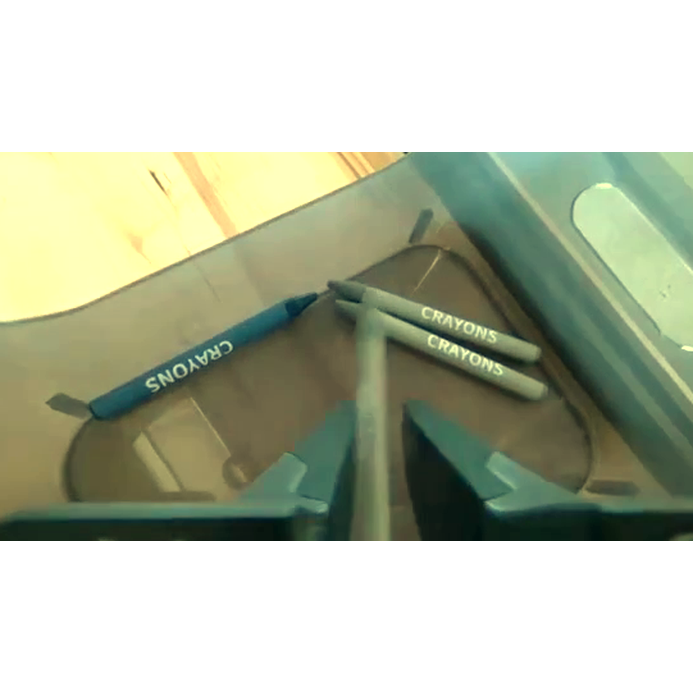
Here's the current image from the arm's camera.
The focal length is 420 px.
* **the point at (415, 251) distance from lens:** 6.9 inches
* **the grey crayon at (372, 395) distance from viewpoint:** 6.1 inches
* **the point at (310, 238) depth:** 6.7 inches
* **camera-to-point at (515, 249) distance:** 6.2 inches
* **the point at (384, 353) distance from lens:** 6.4 inches
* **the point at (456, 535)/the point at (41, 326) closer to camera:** the point at (456, 535)
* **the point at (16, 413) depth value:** 5.2 inches
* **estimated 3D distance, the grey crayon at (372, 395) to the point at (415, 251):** 2.6 inches
